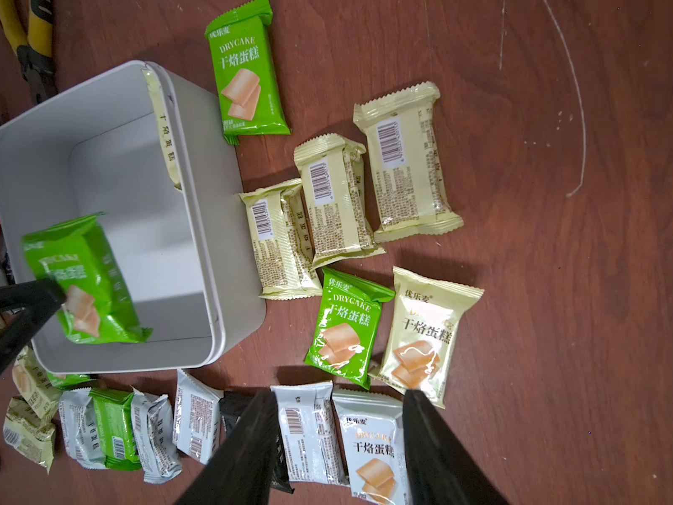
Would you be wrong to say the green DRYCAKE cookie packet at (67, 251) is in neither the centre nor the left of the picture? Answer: Yes
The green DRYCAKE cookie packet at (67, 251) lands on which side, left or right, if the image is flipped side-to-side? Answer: Right
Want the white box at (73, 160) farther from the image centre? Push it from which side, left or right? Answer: Right
